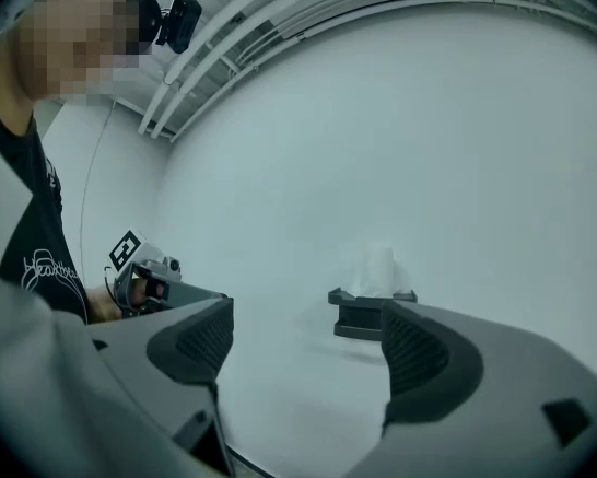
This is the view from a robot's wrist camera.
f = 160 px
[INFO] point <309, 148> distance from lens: 52.4 cm
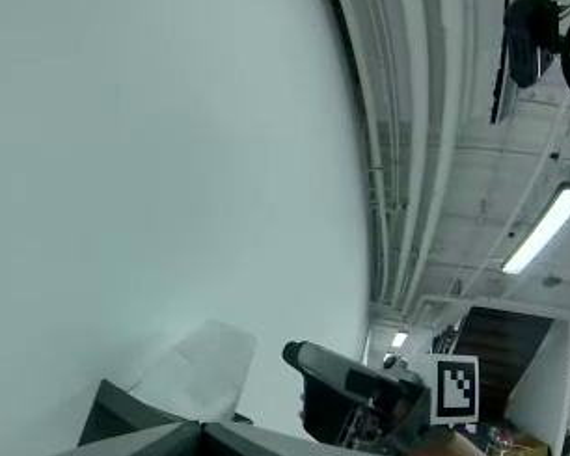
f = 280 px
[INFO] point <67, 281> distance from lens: 16.4 cm
